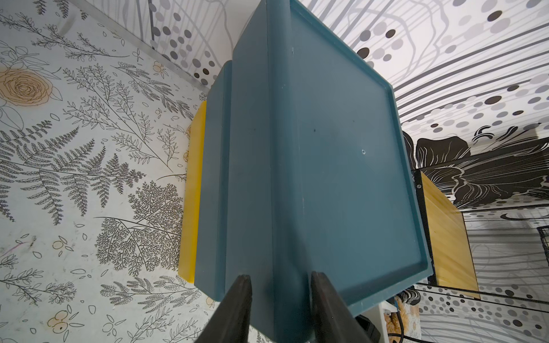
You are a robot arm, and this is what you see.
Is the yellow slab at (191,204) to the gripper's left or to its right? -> Hmm, left.
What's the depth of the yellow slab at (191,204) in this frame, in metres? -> Maybe 0.232 meters.
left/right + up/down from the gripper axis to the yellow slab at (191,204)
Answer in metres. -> It's 0.103 meters to the left and 0.049 meters down.
